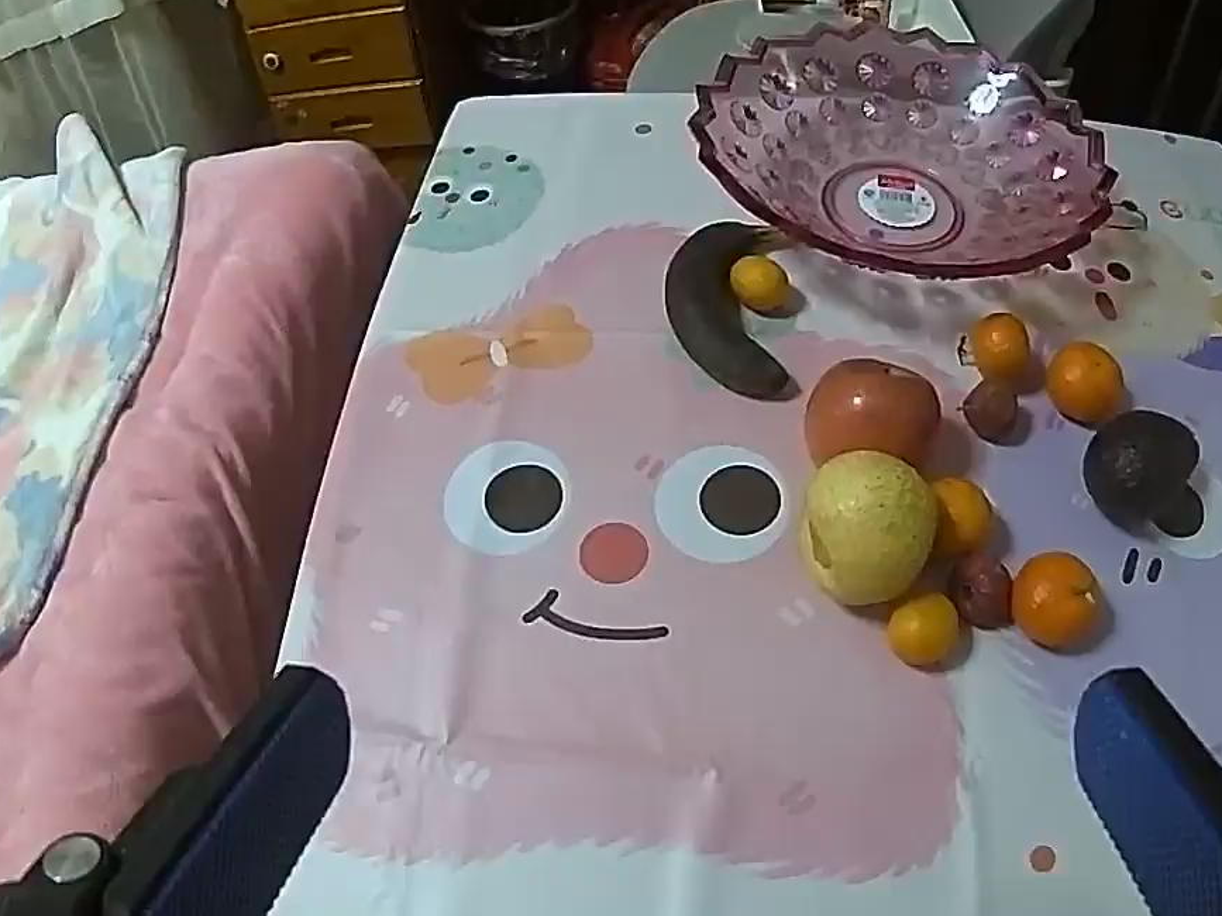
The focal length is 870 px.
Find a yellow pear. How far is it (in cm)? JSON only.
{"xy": [867, 527], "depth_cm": 36.1}
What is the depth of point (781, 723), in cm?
37.7
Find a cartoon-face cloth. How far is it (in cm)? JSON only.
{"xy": [653, 746], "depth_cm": 37.1}
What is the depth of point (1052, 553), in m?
0.393
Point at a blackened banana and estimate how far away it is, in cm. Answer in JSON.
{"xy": [716, 330], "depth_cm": 48.0}
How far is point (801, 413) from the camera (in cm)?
47.7
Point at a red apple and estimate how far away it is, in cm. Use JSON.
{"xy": [871, 410], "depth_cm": 40.9}
